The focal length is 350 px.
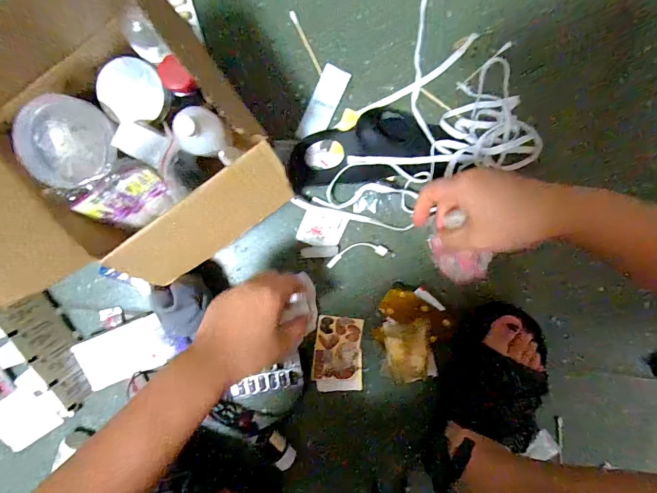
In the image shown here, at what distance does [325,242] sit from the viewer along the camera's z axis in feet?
1.417

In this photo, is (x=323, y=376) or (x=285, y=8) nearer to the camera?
(x=285, y=8)

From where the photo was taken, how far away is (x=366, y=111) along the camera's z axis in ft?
1.357

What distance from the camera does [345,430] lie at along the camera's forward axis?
1.499 feet

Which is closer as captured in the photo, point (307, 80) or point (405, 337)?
point (307, 80)

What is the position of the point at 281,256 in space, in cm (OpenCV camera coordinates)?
(-6.0, 1.2, 44.2)

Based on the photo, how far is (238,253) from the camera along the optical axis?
1.412ft

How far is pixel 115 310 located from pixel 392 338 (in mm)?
350

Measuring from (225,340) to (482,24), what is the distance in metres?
0.442

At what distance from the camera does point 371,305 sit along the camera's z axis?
449mm

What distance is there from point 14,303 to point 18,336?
37mm

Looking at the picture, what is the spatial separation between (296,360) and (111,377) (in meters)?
0.225

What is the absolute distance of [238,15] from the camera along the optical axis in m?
0.395

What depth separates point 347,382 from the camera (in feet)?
1.501

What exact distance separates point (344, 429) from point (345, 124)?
0.383 m

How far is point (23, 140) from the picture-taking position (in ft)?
1.076

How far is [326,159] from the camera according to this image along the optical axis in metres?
0.419

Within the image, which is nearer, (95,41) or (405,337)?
(95,41)

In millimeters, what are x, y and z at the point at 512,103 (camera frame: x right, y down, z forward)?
(210, -163, 403)

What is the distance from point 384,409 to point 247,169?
1.127 feet

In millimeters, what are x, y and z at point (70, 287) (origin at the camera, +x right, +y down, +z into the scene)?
(-319, 50, 434)

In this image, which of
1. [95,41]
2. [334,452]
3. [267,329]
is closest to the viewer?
[267,329]

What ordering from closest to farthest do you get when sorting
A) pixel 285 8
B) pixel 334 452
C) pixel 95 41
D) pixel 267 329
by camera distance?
pixel 267 329 → pixel 95 41 → pixel 285 8 → pixel 334 452
